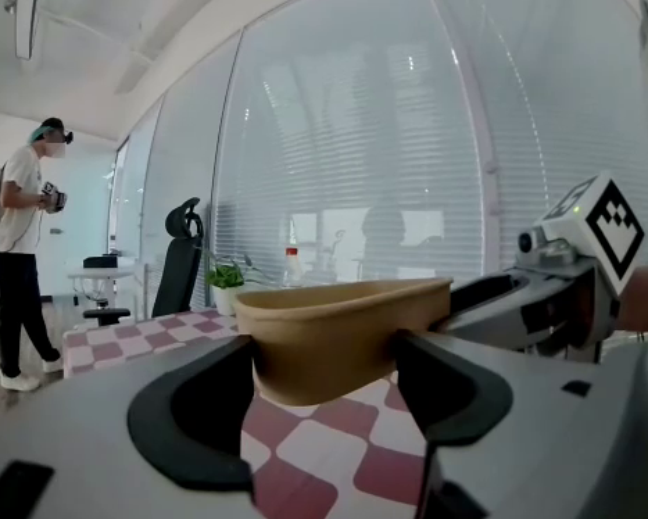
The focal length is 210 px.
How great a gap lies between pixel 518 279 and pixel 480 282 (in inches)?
1.36

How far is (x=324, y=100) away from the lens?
645 mm

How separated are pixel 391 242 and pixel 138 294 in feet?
4.729

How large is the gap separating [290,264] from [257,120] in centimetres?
70.4

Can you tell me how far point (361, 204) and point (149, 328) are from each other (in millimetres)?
711

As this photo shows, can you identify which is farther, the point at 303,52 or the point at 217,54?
the point at 217,54

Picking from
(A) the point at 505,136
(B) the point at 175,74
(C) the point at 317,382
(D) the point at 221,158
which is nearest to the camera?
(C) the point at 317,382

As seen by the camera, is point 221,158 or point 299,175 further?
point 221,158

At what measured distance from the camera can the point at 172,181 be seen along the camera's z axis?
3.709 ft

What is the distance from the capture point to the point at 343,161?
2.082 ft

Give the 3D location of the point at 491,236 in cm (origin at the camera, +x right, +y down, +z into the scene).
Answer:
(44.1, -5.1, 46.0)

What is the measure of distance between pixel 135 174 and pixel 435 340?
2.551 metres

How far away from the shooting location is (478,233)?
0.479 metres

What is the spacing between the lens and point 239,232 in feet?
2.859

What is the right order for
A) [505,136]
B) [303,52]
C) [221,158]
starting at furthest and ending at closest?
[221,158] > [303,52] > [505,136]

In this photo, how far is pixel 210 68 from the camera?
977mm

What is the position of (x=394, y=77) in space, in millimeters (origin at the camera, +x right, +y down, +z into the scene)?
(236, -601, 524)

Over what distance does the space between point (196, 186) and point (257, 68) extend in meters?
0.706

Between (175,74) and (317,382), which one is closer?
(317,382)

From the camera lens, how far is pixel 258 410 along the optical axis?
263 millimetres

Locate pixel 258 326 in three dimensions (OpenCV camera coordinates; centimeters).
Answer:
(-2.7, 2.8, 8.3)

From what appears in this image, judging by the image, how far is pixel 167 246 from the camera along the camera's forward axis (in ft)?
3.844

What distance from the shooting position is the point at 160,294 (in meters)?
0.894
